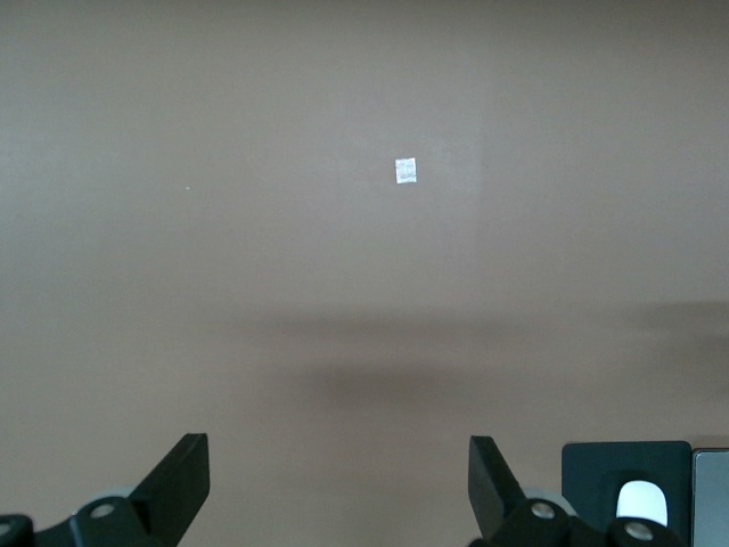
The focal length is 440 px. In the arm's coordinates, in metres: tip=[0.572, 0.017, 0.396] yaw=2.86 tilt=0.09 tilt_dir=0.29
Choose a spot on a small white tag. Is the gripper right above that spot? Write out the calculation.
Small white tag: pixel (406, 173)
Spot straight below the gripper: (383, 284)
Offset right in the image ≈ 0.030 m
Offset up in the image ≈ 0.138 m
Image right, in the arm's axes = (cos(yaw), sin(yaw)) = (cos(2.86), sin(2.86)) = (-0.961, 0.278)
Image up, in the arm's axes = (-sin(yaw), cos(yaw)) = (-0.278, -0.961)
Move = offset right × image right + offset up × image up = 0.030 × (-0.961, 0.278) + 0.138 × (-0.278, -0.961) = (-0.067, -0.124) m
Target = tip + move = (0.572, 0.017) + (-0.067, -0.124) = (0.505, -0.107) m
Distance to move = √((-0.067)² + (-0.124)²) = 0.141 m
Lined up (within 0.02 m)? 0.141 ≥ 0.02, so no
